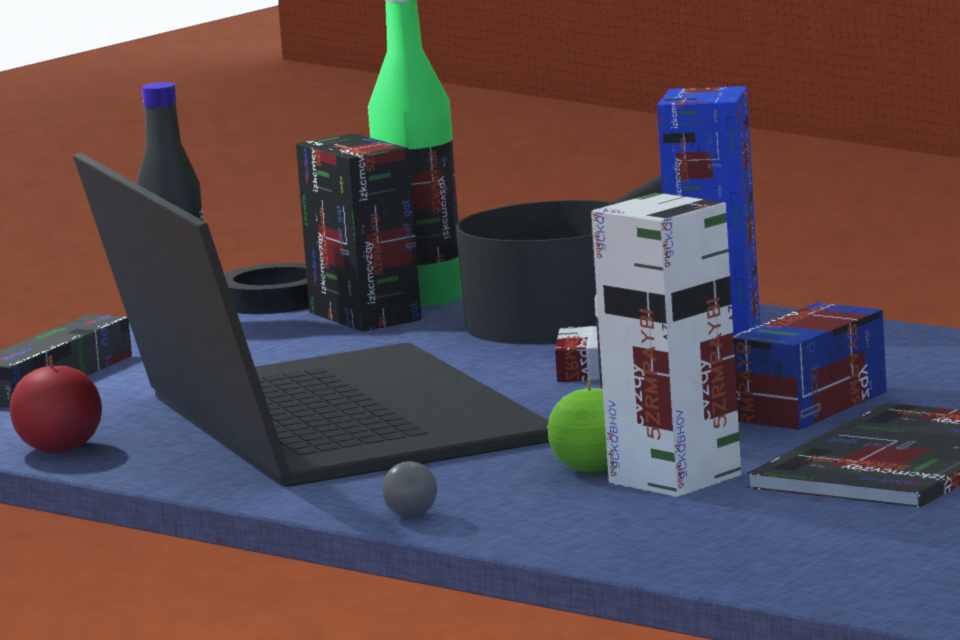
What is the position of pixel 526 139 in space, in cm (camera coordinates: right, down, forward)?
(8.9, -34.4, 795.4)

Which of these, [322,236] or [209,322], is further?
[322,236]

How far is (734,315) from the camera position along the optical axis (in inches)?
144.43

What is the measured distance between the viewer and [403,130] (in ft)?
12.640

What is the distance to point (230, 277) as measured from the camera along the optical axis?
3961 millimetres

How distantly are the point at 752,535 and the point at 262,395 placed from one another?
1.420 feet

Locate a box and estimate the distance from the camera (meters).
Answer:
(67, 347), 3.691 meters

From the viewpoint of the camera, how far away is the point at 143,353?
3607mm

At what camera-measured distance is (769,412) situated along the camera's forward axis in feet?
11.116

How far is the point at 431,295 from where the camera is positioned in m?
3.889

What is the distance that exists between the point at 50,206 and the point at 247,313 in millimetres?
3783

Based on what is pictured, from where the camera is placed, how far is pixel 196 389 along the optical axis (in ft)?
11.380

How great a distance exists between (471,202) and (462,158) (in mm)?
409

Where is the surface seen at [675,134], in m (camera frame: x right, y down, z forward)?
(0.170, -0.162, 3.639)

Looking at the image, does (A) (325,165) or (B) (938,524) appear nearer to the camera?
(B) (938,524)

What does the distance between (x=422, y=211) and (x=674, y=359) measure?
28.59 inches

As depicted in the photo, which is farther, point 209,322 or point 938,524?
point 209,322

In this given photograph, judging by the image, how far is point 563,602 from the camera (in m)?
3.040
